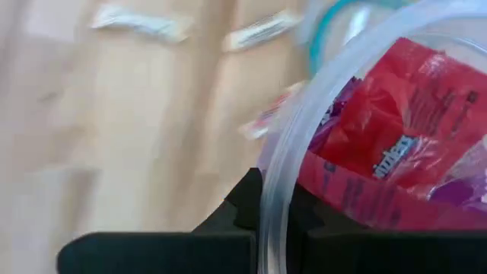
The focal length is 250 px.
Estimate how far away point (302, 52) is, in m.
0.26
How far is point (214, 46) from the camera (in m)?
0.24
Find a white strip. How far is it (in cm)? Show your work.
Pixel: (114, 16)
Endpoints: (95, 15), (186, 32)
Span in pixels = √((186 - 95)² + (32 - 15)²) = 93 px
True span ≈ 8.2 cm
Depth = focal length · true span / span in pixels = 250 · 8.2 / 93 = 22.0 cm
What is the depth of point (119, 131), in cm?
22.4
